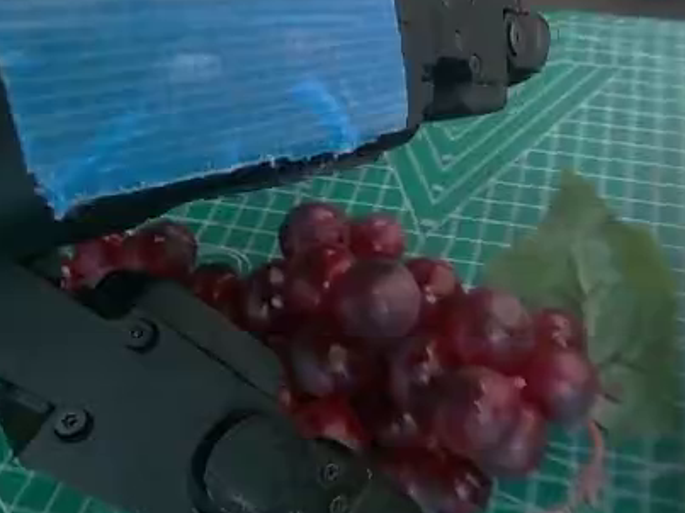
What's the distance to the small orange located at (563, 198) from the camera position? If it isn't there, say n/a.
n/a
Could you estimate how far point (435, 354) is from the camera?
Roughly 14.1 cm.
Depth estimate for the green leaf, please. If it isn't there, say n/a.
Roughly 20.1 cm.
